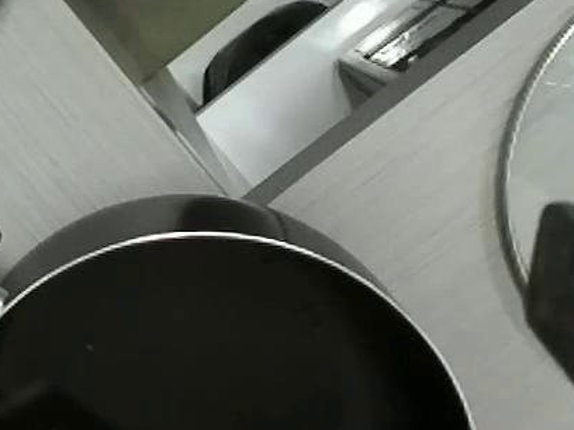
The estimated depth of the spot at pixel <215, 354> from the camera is 58 centimetres.
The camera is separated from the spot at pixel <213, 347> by 58 centimetres.
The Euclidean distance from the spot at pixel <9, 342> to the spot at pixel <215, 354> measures 11 centimetres.
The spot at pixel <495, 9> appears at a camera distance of 59 centimetres.
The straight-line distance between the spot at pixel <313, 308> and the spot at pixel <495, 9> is 19 centimetres.
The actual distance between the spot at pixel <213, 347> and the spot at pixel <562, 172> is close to 21 centimetres.
